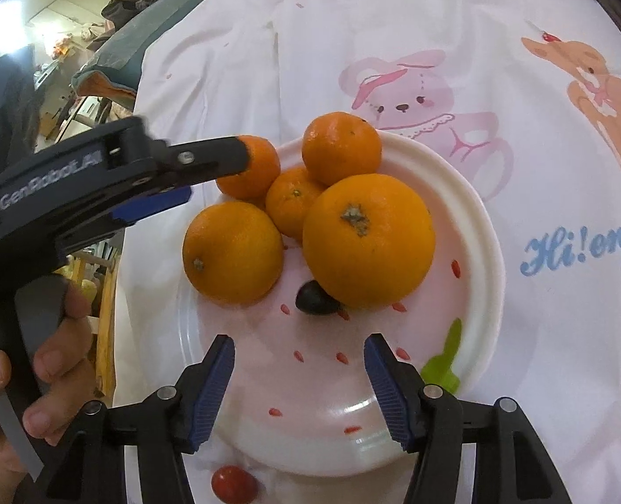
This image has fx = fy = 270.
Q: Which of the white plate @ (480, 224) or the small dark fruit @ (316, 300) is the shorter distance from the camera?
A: The white plate is nearer.
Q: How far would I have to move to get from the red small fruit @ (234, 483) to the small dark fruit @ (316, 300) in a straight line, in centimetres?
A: Approximately 13.0 cm.
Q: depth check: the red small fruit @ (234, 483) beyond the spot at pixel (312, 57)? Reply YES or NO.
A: NO.
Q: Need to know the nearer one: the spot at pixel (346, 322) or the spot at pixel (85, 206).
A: The nearer one is the spot at pixel (85, 206).
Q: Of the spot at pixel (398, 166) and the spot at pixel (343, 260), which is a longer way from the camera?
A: That would be the spot at pixel (398, 166).
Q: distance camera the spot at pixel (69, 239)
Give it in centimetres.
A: Somewhere near 11.6 cm.
